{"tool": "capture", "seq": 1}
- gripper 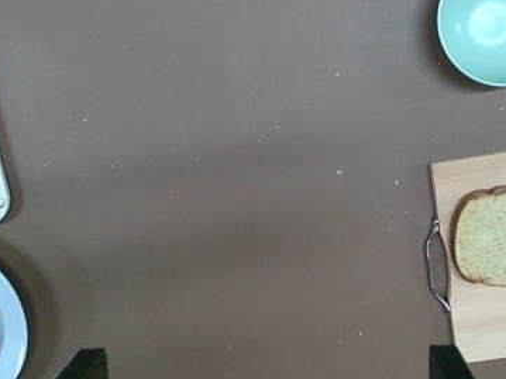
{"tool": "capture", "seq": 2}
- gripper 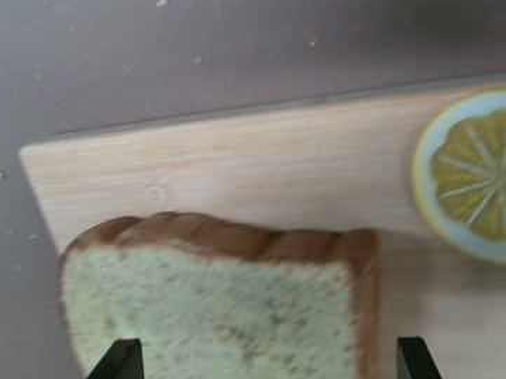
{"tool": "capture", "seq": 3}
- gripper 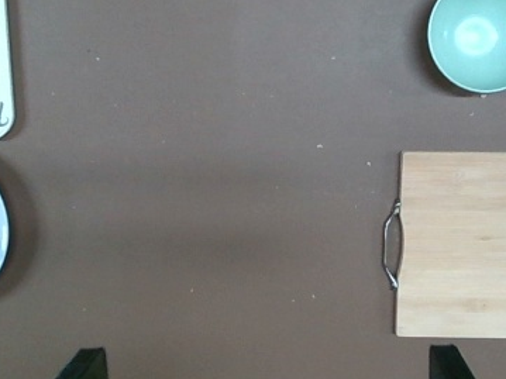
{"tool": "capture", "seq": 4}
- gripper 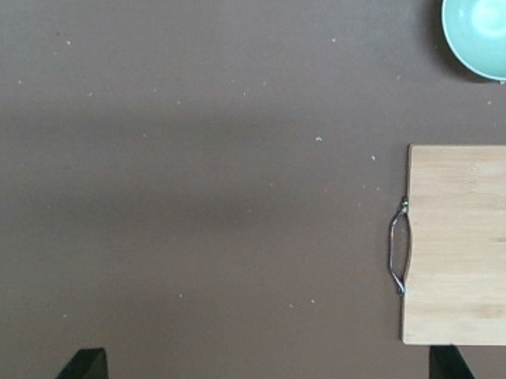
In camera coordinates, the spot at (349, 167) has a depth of sixty centimetres.
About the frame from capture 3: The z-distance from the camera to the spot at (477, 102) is sixty-four centimetres.
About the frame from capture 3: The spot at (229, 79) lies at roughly sixty-seven centimetres from the camera.
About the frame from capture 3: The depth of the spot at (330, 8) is sixty-four centimetres.
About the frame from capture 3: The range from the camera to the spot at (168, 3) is sixty-six centimetres.
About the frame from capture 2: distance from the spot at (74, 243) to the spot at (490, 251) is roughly seventeen centimetres
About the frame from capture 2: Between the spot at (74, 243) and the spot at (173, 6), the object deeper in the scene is the spot at (74, 243).
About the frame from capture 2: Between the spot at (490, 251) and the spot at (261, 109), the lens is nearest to the spot at (490, 251).
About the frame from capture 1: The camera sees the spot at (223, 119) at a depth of sixty-one centimetres.
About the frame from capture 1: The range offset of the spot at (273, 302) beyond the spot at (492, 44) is ten centimetres.
